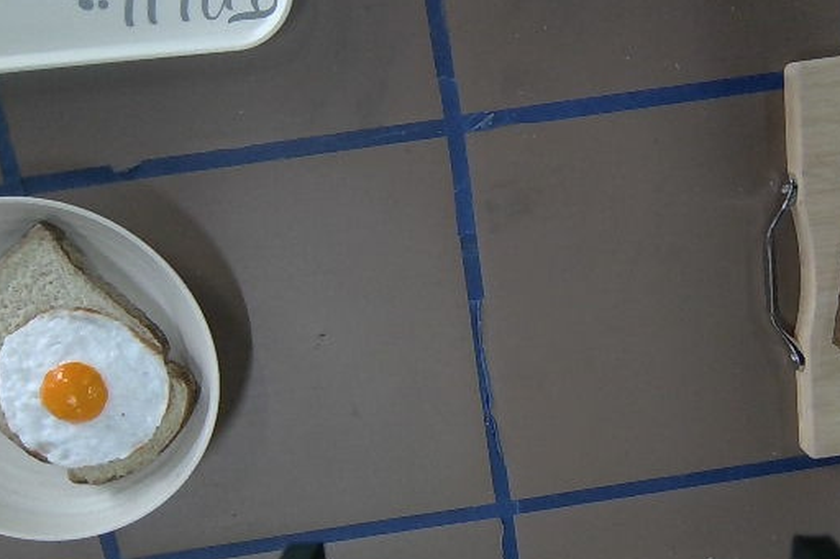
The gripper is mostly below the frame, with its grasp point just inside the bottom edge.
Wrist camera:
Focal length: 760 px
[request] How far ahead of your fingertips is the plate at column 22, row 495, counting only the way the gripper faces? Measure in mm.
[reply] 281
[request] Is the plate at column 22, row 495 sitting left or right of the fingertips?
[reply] left
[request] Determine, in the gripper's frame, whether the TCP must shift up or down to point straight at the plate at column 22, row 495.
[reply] down
